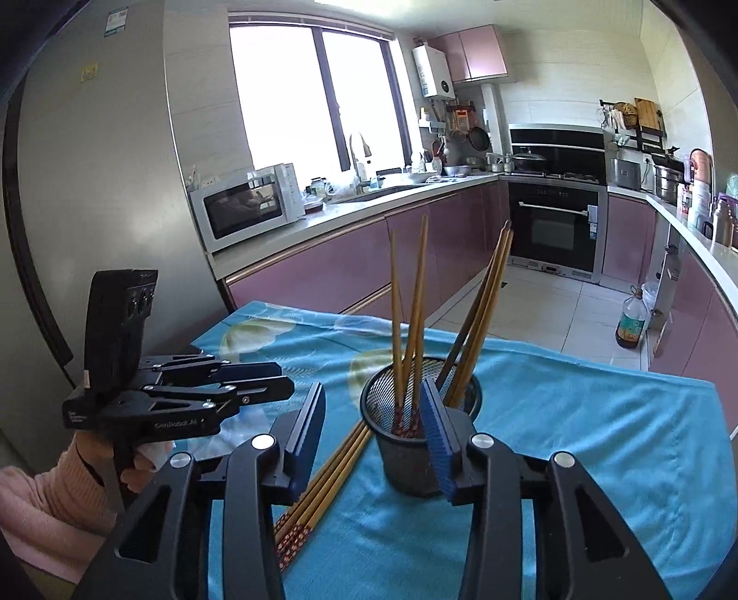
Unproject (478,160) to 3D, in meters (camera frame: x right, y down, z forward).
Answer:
(1.043, -1.538, 2.293)

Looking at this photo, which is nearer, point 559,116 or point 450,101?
point 559,116

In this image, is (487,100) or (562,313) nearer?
(562,313)

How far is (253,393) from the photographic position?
0.585ft

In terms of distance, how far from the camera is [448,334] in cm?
39.4

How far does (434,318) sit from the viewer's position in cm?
169.7

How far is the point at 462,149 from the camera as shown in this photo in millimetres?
2292

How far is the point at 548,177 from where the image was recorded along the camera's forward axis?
161.8cm

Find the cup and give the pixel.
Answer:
(418,439)

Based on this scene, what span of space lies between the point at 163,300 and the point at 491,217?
2184mm

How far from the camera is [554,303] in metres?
1.64

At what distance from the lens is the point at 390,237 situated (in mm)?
1234

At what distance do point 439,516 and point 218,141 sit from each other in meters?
1.55

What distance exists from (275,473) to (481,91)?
3.09 metres

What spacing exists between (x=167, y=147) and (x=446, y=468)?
798 mm

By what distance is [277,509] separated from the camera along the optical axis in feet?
0.72

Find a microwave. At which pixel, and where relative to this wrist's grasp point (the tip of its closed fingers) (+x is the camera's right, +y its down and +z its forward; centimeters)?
[247,208], offset (-45.7, -45.0, 79.6)

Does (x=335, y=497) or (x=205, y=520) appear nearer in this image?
(x=205, y=520)

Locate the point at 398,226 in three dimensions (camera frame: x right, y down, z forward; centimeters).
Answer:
(13.1, -42.8, 125.6)
